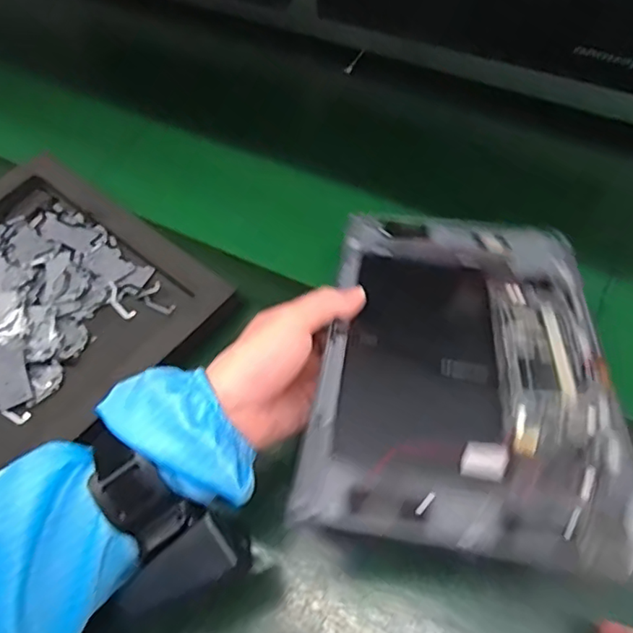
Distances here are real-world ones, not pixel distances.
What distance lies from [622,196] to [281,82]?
463 mm

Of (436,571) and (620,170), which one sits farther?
(620,170)

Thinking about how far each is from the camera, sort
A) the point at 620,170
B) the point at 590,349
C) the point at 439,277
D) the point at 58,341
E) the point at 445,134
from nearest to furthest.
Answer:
the point at 590,349
the point at 439,277
the point at 58,341
the point at 620,170
the point at 445,134

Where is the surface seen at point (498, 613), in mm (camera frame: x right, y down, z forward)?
(114, 185, 349)

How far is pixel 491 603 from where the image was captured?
352 mm

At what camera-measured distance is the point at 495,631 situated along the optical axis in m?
0.34

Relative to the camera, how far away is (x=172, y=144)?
2.194ft

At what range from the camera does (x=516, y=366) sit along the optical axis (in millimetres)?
331

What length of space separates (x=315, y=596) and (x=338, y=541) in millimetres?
36

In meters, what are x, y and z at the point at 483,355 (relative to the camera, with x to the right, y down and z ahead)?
(0.101, 0.024, 0.337)

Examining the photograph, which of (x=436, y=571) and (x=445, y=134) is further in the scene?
(x=445, y=134)

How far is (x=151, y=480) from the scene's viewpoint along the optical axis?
0.30 metres

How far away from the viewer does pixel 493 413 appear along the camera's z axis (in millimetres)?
308

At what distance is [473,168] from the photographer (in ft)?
2.58

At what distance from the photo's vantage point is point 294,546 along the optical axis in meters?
0.37

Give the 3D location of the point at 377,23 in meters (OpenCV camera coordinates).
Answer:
(0.072, -0.342, 0.658)

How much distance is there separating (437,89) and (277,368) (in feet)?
1.89

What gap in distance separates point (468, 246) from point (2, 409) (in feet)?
1.22

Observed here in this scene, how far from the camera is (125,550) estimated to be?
30.5 cm

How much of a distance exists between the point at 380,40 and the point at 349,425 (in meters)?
0.54

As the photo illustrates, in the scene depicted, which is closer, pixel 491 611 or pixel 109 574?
pixel 109 574

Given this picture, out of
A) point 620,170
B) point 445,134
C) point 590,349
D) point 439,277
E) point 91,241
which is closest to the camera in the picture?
point 590,349

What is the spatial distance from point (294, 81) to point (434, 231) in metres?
0.42
